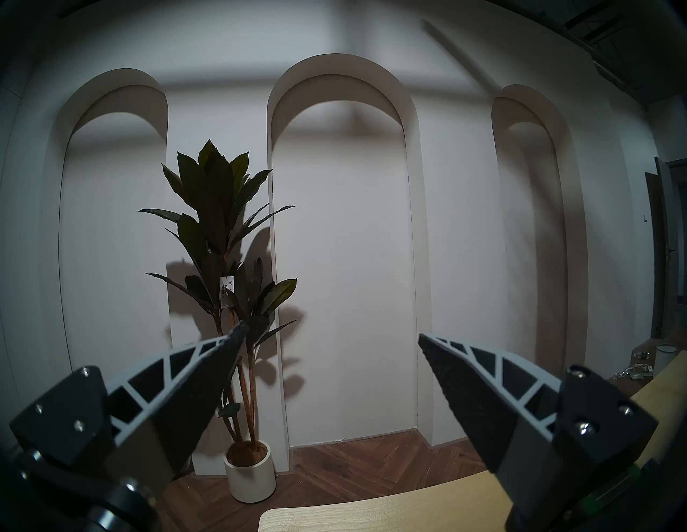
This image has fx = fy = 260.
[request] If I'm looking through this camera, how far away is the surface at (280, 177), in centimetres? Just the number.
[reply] 140.8
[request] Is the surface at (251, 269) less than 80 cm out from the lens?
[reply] no
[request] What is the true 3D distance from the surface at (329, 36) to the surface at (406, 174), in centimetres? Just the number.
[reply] 88.2
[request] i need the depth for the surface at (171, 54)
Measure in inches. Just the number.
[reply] 44.1
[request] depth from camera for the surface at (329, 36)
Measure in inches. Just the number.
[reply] 49.5
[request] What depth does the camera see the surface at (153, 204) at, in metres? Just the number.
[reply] 1.283
